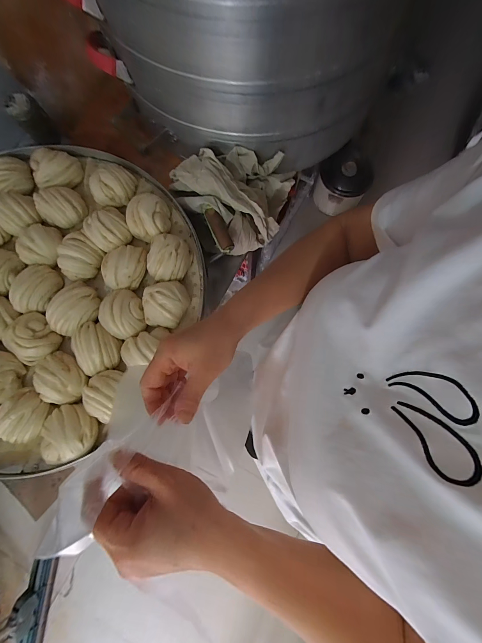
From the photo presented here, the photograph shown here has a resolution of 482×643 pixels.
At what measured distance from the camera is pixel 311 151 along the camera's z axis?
2.108 ft

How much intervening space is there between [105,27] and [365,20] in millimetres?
475

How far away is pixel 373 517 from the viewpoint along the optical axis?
0.541 ft

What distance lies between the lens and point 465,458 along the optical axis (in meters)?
0.15

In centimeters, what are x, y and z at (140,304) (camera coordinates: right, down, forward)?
(-20.1, -3.5, 54.5)

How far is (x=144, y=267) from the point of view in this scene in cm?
56.1

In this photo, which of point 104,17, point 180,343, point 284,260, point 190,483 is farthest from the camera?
point 104,17

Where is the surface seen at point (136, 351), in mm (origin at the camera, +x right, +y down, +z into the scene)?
(-189, 55, 494)

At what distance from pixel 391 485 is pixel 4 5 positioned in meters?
1.06

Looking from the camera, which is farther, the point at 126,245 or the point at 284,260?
the point at 126,245

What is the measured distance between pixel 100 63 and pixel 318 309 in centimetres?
68.6

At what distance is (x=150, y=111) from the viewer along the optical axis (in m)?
0.62

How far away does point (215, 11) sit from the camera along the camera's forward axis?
0.39 m

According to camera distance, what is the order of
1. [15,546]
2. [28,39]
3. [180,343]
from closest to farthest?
[180,343] < [28,39] < [15,546]

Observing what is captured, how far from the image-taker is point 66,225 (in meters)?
0.59

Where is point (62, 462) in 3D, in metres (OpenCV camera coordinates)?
(-0.314, 0.247, 0.480)

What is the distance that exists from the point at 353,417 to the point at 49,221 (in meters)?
0.69

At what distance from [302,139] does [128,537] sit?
722 mm

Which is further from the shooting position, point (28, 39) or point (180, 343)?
point (28, 39)

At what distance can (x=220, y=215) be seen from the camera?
590 mm

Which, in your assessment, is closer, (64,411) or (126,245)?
(64,411)

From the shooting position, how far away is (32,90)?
64.3cm

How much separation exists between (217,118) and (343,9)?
0.25m
